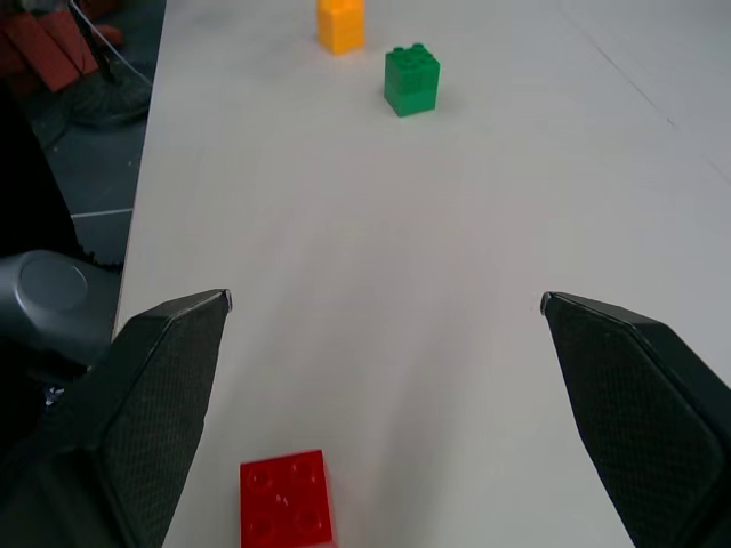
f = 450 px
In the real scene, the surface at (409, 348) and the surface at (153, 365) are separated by 17.2 centimeters, point to point.
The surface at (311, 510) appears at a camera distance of 15.5 centimeters.
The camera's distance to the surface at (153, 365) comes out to 6.5 centimeters.
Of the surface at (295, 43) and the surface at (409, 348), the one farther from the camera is the surface at (295, 43).
